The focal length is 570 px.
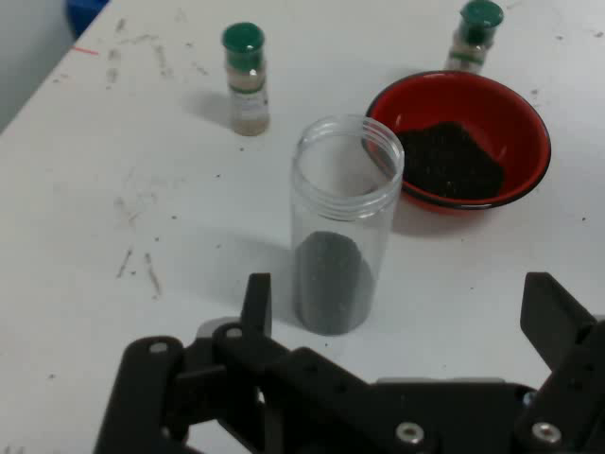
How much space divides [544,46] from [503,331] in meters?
0.354

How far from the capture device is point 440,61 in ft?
2.027

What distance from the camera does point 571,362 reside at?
11.5 centimetres

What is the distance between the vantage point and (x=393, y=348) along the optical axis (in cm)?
43.6

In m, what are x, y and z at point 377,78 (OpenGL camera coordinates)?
(0.078, 0.155, -0.602)

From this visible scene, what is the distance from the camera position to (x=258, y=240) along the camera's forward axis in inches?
19.28

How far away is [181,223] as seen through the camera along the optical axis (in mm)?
498

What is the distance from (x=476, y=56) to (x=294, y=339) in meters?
0.304

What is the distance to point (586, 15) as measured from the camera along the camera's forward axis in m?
0.663

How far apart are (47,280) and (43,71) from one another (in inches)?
17.71

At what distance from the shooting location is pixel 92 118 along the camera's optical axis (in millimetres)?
566

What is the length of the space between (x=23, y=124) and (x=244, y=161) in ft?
0.728

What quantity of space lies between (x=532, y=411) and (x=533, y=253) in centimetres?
41.2

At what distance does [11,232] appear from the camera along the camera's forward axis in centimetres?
49.3

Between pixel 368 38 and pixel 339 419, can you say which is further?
pixel 368 38

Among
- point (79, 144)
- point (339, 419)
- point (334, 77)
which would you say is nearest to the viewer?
point (339, 419)

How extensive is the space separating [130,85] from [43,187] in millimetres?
144

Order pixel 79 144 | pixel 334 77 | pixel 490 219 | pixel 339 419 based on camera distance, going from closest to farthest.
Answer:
1. pixel 339 419
2. pixel 490 219
3. pixel 79 144
4. pixel 334 77

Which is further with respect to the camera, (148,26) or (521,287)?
(148,26)

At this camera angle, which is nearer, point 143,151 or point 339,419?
point 339,419

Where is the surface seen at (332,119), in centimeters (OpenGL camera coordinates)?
(1.6, 6.0, -32.2)

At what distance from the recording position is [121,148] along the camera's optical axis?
545mm

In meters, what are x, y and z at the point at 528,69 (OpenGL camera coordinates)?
(0.239, 0.166, -0.612)
